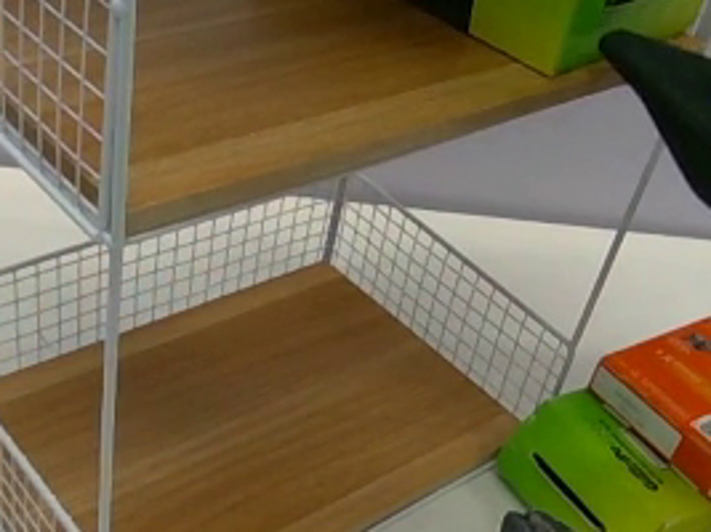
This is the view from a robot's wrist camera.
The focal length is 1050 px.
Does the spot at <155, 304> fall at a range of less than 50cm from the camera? no
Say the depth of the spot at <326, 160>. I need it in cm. approx. 35.3cm
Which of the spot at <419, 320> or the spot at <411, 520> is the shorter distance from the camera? the spot at <411, 520>
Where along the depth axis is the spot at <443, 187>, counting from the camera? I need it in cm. approx. 81.5cm
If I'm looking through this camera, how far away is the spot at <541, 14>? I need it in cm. approx. 41.8cm
